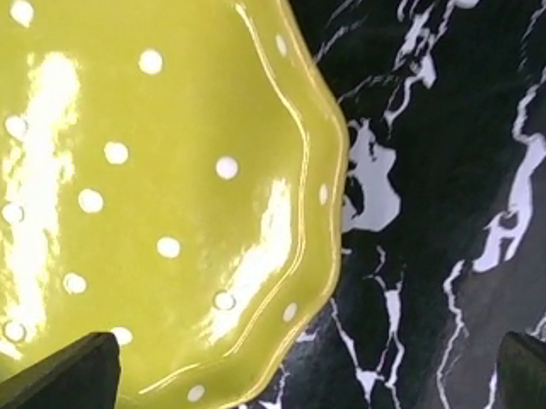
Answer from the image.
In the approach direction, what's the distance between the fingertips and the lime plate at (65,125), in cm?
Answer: That'd be 10.6 cm.
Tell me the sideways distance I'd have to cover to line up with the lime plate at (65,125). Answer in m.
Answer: Around 0.085 m left.
